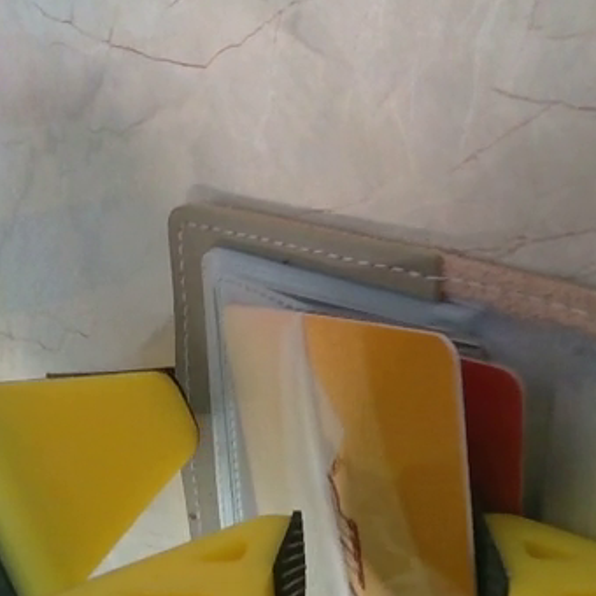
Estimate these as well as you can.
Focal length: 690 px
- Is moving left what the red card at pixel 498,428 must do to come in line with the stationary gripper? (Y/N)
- Y
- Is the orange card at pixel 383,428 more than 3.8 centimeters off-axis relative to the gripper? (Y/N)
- N
